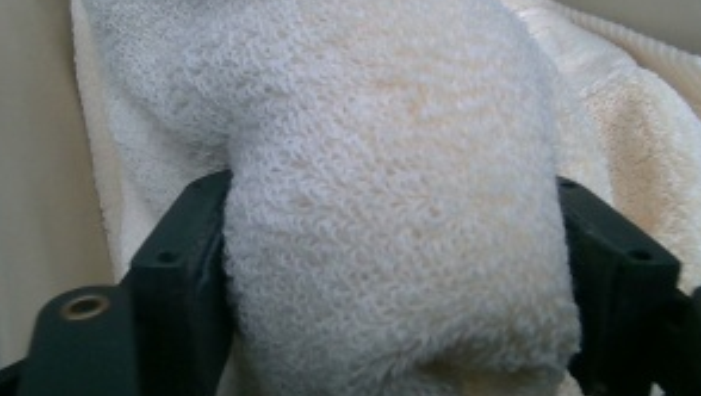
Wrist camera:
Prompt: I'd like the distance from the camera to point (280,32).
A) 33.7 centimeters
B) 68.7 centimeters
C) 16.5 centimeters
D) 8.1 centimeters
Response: D) 8.1 centimeters

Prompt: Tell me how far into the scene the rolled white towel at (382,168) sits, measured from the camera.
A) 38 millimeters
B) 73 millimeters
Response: B) 73 millimeters

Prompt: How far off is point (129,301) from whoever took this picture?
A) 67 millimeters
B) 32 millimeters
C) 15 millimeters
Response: A) 67 millimeters

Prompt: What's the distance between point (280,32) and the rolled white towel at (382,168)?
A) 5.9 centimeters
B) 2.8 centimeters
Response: B) 2.8 centimeters

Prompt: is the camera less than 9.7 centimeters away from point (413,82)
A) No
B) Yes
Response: B) Yes

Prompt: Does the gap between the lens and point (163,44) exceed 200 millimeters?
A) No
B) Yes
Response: A) No

